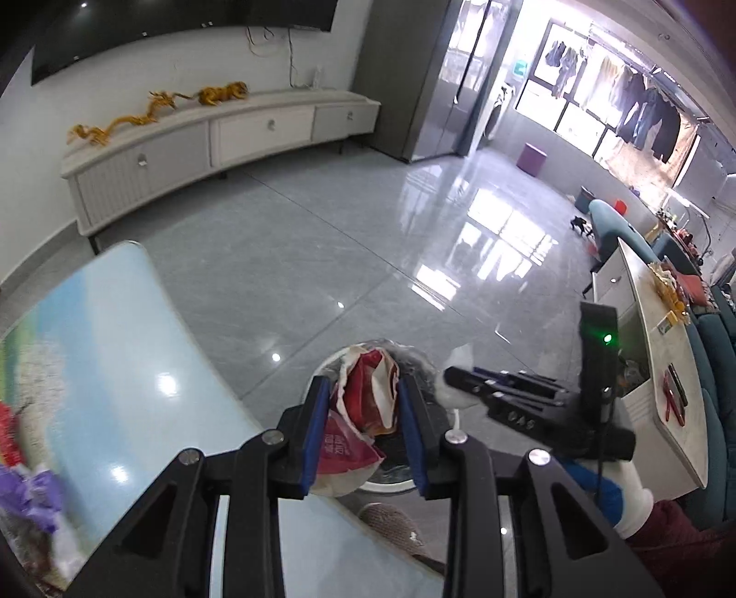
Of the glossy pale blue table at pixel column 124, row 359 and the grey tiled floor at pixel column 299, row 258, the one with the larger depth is the grey tiled floor.
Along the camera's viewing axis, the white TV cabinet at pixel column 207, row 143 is 35.3 in out.
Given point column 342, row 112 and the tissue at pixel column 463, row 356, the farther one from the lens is point column 342, row 112.
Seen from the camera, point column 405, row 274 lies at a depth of 40.3 in.
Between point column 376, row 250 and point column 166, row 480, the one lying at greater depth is point column 376, row 250.
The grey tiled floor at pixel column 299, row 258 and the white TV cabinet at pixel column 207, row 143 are 26.6 in apart.
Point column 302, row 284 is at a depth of 34.9 in.
